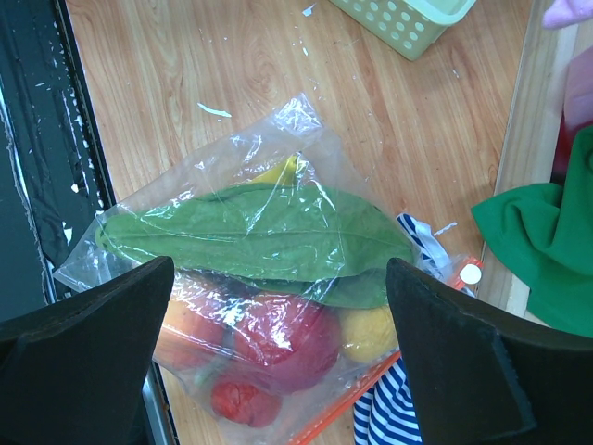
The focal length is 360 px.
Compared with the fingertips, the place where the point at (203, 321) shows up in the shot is lower.
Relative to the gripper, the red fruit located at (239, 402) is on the left.
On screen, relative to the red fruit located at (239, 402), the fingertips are higher.
